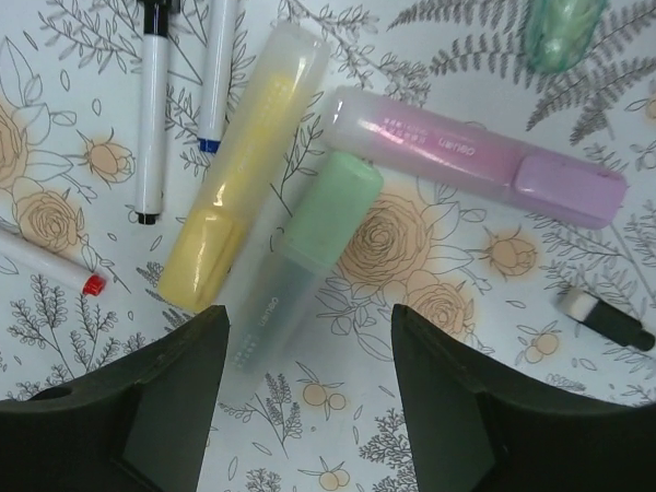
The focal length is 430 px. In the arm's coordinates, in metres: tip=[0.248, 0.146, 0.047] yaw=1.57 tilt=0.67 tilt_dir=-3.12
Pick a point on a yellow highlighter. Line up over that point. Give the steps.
Yellow highlighter: at (241, 178)
Where the gripper would land: (309, 293)
Gap right in the image ≈ -0.027 m
Gap up in the image ≈ 0.046 m
Image right, in the arm's axes = (cos(yaw), sin(yaw)) = (cos(1.57), sin(1.57)) = (0.001, 1.000)
Image up, in the arm's axes = (-sin(yaw), cos(yaw)) = (-1.000, 0.001)
Move = gap right × image right + gap up × image up = -0.027 × (0.001, 1.000) + 0.046 × (-1.000, 0.001) = (-0.046, -0.027) m
Goal = tip + move = (0.248, 0.146) + (-0.046, -0.027) = (0.202, 0.119) m
Distance to move = √((-0.046)² + (-0.027)²) = 0.053 m
Already lined up (within 0.02 m)? 0.053 ≥ 0.02, so no
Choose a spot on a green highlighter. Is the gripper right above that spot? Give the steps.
Green highlighter: at (312, 244)
Where the gripper would land: (309, 293)
Gap right in the image ≈ 0.001 m
Gap up in the image ≈ 0.021 m
Image right, in the arm's axes = (cos(yaw), sin(yaw)) = (cos(1.57), sin(1.57)) = (0.001, 1.000)
Image up, in the arm's axes = (-sin(yaw), cos(yaw)) = (-1.000, 0.001)
Move = gap right × image right + gap up × image up = 0.001 × (0.001, 1.000) + 0.021 × (-1.000, 0.001) = (-0.021, 0.001) m
Goal = tip + move = (0.248, 0.146) + (-0.021, 0.001) = (0.227, 0.147) m
Distance to move = √((-0.021)² + 0.001²) = 0.021 m
Lined up (within 0.02 m)? 0.021 ≥ 0.02, so no
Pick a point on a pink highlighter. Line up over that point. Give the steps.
Pink highlighter: at (465, 156)
Where the gripper would land: (309, 293)
Gap right in the image ≈ 0.058 m
Gap up in the image ≈ 0.054 m
Image right, in the arm's axes = (cos(yaw), sin(yaw)) = (cos(1.57), sin(1.57)) = (0.001, 1.000)
Image up, in the arm's axes = (-sin(yaw), cos(yaw)) = (-1.000, 0.001)
Move = gap right × image right + gap up × image up = 0.058 × (0.001, 1.000) + 0.054 × (-1.000, 0.001) = (-0.054, 0.058) m
Goal = tip + move = (0.248, 0.146) + (-0.054, 0.058) = (0.194, 0.204) m
Distance to move = √((-0.054)² + 0.058²) = 0.079 m
Already lined up (within 0.02 m)? 0.079 ≥ 0.02, so no
